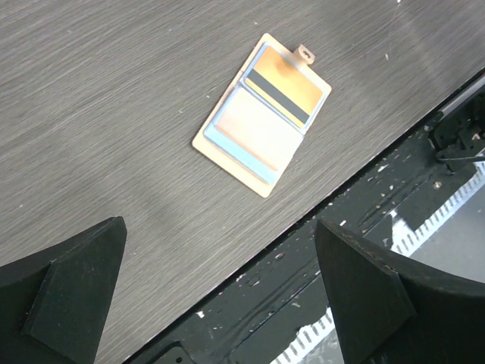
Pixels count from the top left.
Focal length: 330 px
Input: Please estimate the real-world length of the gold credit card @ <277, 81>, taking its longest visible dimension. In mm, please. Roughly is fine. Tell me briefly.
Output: About 87 millimeters, I think.
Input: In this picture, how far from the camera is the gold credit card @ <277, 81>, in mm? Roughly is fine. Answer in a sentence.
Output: It's 366 millimeters away.
